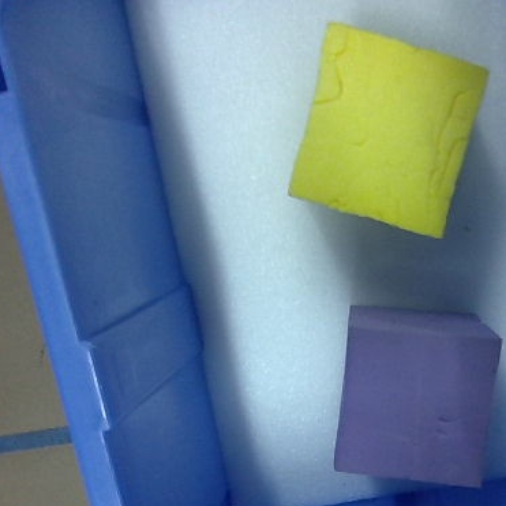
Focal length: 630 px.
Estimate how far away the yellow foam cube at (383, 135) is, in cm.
21.4
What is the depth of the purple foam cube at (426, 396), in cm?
23.6
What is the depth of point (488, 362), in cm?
23.7
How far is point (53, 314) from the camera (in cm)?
19.7
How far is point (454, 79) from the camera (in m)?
0.22
